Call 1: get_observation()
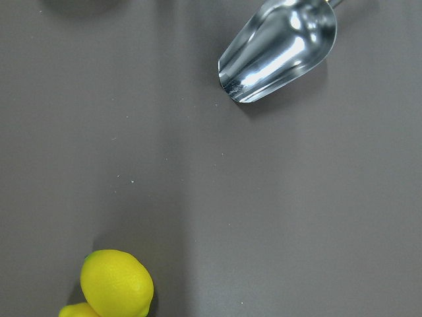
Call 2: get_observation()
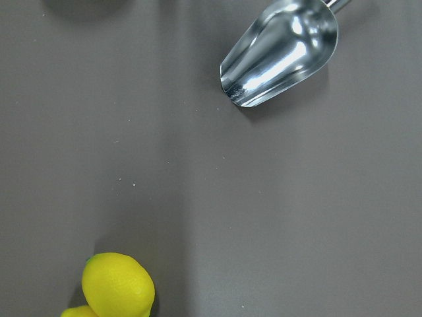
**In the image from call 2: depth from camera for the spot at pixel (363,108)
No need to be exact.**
38 cm.

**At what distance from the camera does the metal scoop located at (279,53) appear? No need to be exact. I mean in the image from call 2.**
36 cm.

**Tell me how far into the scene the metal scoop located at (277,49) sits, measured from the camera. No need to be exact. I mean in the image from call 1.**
36 cm.

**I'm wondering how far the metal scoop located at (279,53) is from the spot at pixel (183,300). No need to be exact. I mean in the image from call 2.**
32 cm.

